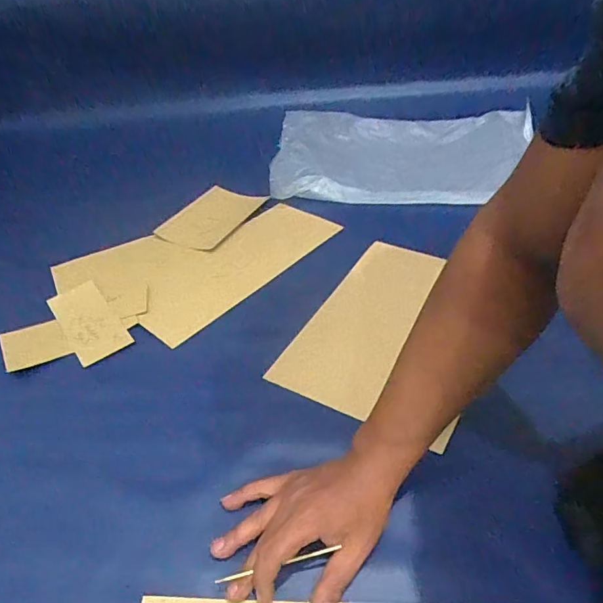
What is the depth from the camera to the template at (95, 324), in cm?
63.5
